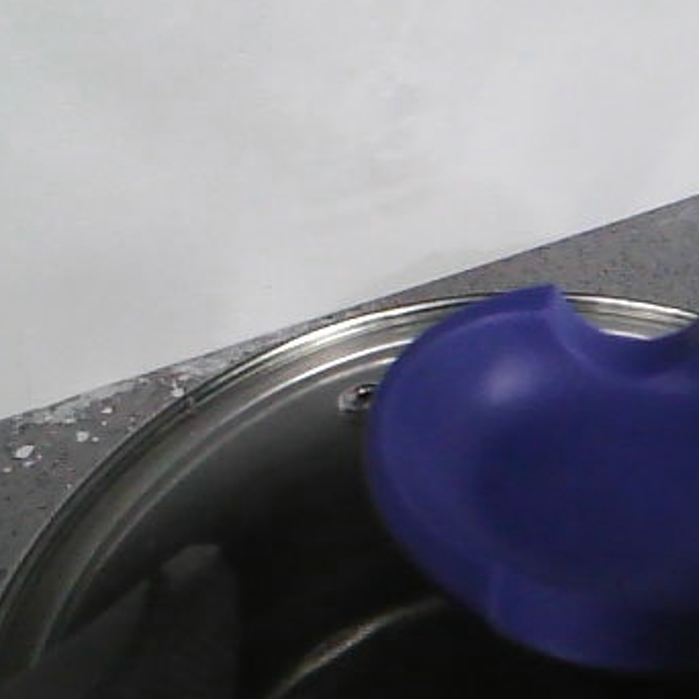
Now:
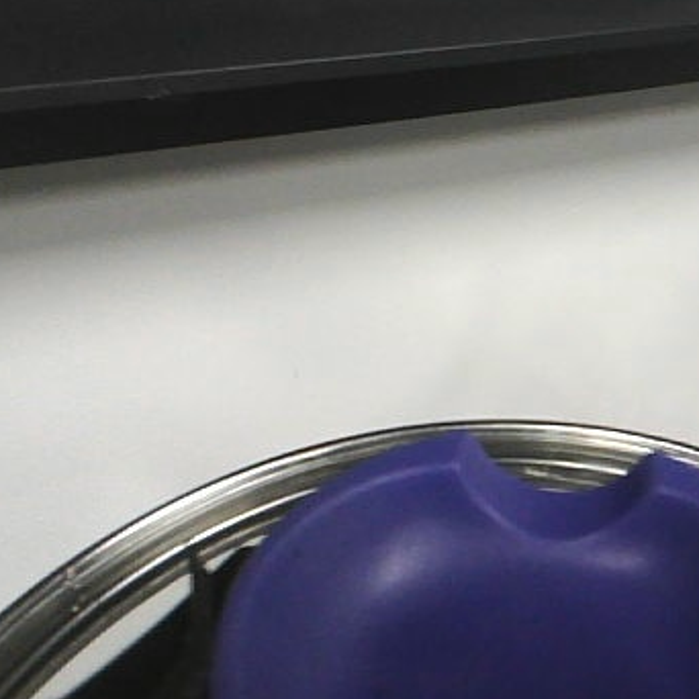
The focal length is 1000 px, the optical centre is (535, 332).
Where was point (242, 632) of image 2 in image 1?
on the gripper
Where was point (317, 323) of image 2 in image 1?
out of view
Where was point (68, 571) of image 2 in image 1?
moved
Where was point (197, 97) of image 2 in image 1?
out of view
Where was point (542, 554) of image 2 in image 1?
moved
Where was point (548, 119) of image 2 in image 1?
out of view
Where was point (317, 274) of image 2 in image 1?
out of view
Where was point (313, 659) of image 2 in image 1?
on the gripper
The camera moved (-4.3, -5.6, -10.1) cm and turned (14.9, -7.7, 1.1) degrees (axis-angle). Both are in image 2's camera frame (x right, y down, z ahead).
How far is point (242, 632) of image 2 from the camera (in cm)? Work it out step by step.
In image 1: it moves with the camera, so can't triangulate
Depth by eye ≈ 8.3 cm
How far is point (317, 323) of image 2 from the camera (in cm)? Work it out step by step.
In image 1: out of view, so can't triangulate
Depth by eye ≈ 41.2 cm
